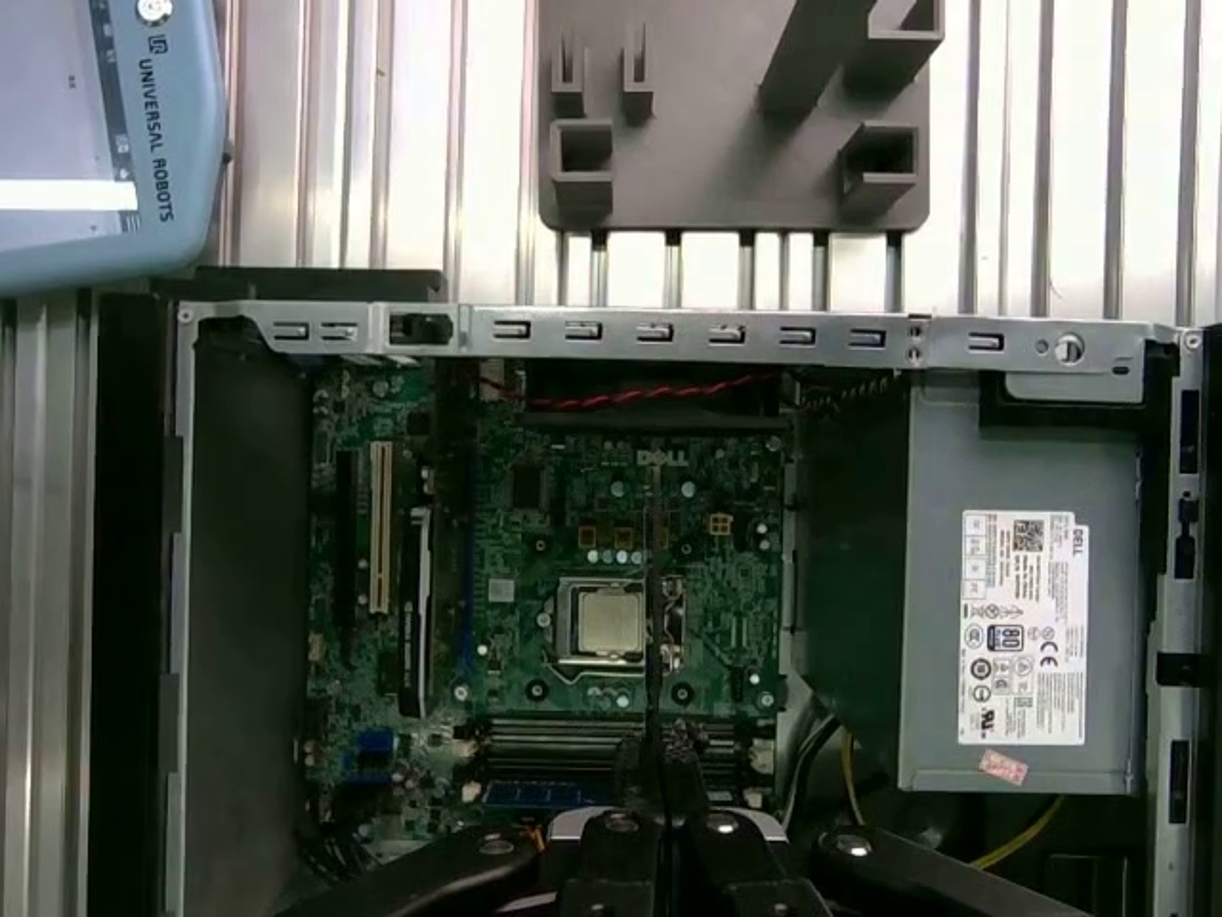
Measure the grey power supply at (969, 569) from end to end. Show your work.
Actual size ≈ 13.4 cm
Edge pixels: (969, 384), (969, 789)
Size in pixels = 789 - 384 = 405 px
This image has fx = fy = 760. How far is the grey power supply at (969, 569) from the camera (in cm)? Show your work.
Depth = focal length * actual size / size in pixels = 760 * 13.4 / 405 = 25.1 cm
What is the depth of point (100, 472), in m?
0.233
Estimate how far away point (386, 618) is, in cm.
38.8
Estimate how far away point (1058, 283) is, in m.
0.404
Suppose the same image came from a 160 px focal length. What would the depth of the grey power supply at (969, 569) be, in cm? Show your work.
Depth = focal length * actual size / size in pixels = 160 * 13.4 / 405 = 5.3 cm
